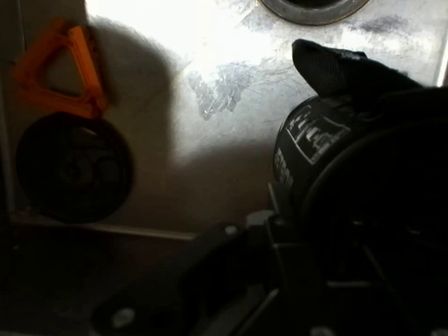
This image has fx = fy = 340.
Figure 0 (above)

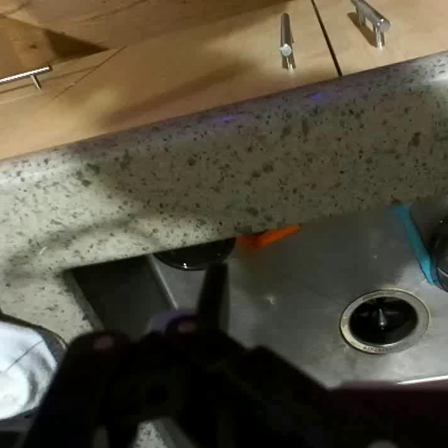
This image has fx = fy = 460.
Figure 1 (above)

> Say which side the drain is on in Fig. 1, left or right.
right
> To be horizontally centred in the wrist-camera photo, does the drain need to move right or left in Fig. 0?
left
